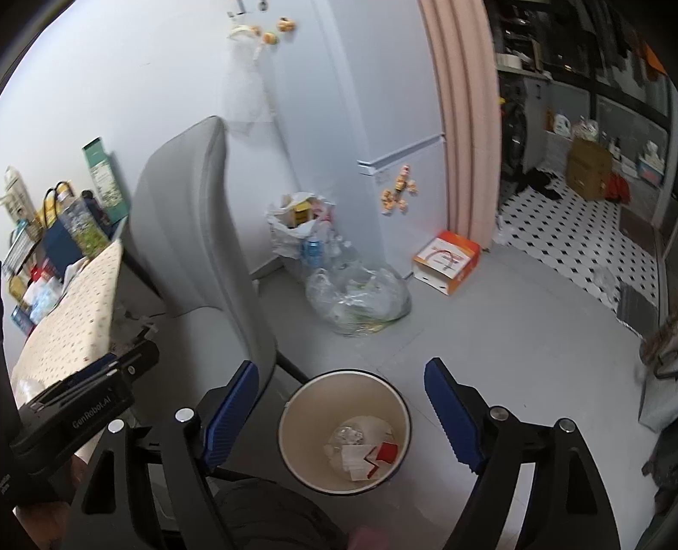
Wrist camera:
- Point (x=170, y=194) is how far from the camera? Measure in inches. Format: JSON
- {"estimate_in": 20.4}
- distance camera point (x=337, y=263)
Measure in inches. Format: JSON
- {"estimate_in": 42.5}
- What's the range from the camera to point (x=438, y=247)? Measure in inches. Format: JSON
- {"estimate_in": 44.3}
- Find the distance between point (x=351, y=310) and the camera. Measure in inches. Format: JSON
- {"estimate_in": 37.2}
